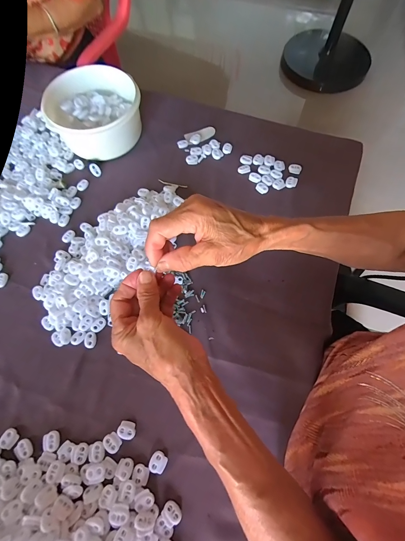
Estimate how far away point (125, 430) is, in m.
0.340
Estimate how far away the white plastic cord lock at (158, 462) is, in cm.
32.9
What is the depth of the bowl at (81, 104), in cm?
48.4
